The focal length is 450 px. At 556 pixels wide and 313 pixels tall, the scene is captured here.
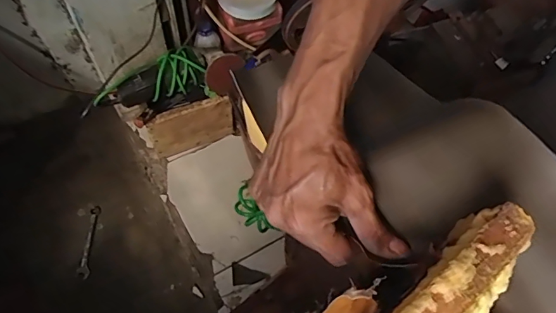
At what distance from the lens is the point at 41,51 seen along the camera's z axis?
37.56 inches

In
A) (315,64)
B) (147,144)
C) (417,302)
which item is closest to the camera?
(417,302)

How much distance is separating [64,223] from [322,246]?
84.3 centimetres

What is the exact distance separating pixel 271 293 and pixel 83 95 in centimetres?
62.6

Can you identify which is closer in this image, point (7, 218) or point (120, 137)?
point (7, 218)

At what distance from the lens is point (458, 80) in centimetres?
87.8

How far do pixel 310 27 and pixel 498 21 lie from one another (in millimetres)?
551

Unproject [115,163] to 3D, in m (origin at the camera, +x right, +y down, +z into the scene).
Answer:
(-0.392, 0.018, 1.081)

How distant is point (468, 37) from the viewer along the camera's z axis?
868 mm

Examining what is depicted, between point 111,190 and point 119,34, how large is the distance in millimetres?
366

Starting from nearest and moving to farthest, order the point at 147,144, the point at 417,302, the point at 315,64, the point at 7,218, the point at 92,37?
1. the point at 417,302
2. the point at 315,64
3. the point at 92,37
4. the point at 7,218
5. the point at 147,144

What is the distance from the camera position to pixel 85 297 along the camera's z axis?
3.087 ft

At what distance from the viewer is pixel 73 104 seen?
1.114 meters

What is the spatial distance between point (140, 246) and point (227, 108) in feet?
1.200

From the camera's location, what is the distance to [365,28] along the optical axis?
33.1 cm

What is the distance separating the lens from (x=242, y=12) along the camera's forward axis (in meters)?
0.950

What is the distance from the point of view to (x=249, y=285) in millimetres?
968

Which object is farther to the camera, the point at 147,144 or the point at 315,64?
the point at 147,144

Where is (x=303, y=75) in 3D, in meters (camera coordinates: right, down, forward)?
(0.019, -0.061, 0.340)

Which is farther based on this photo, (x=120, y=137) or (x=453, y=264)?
(x=120, y=137)

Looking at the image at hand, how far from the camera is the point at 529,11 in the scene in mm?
735

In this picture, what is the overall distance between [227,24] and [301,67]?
2.205 ft

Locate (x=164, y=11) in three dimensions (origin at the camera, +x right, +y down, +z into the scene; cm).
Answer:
(-23.8, -30.2, 93.7)
